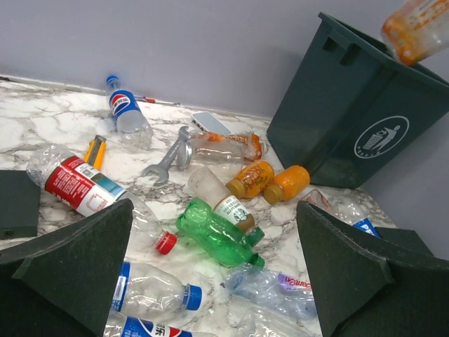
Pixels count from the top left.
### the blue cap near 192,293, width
About 2.3 centimeters

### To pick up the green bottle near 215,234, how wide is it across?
About 5.8 centimeters

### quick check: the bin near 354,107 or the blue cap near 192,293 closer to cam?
The blue cap

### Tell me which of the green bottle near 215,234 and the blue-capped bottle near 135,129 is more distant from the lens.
The blue-capped bottle

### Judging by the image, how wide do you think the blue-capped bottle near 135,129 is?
About 5.5 centimeters

